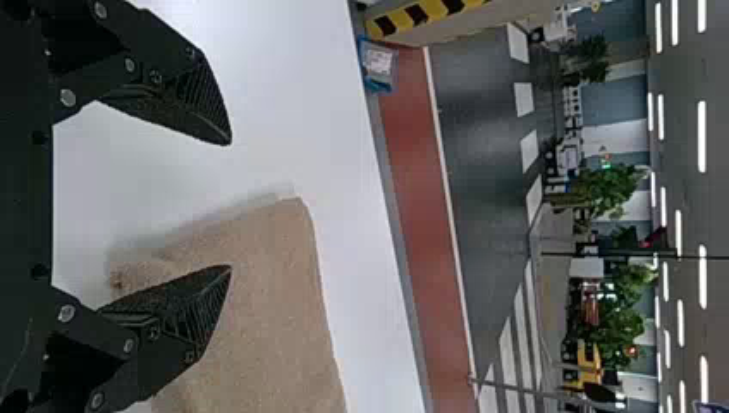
- What's the z-distance of the spot at pixel x=710, y=97 from the camera?
- Around 6.01 m.
- How far is the spot at pixel x=353, y=107 from where the picture was taken?
- It's 0.47 m away.
- As seen in the photo, which lies farther from the camera: the spot at pixel x=392, y=66 or the spot at pixel x=91, y=203?
- The spot at pixel x=392, y=66 sits farther back.
- what's the real distance the spot at pixel x=710, y=97 to the spot at pixel x=91, y=203
- Around 8.37 m.
